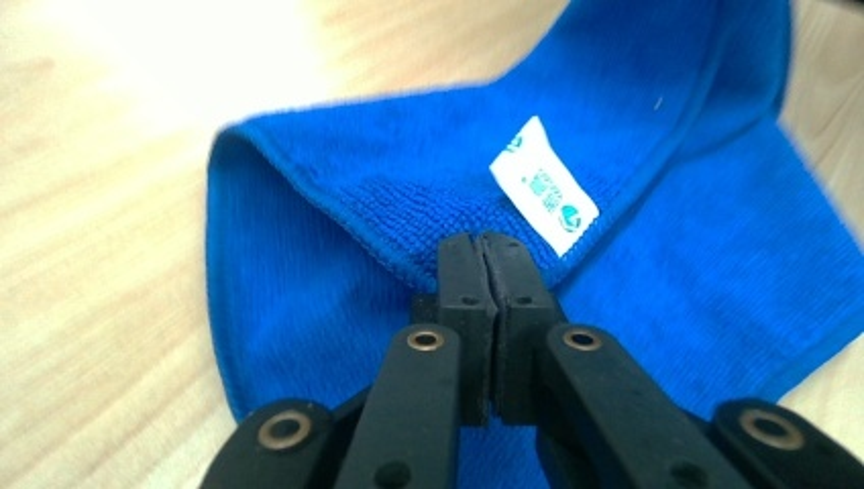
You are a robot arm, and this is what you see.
[request] how big is the white tag located at <551, 198> lengthwise
Give it in centimeters. Leave out the unit.
[reply] 4
[request] Find the depth of the white tag located at <551, 198>. Give it in centimeters. Leave out the unit.
[reply] 14
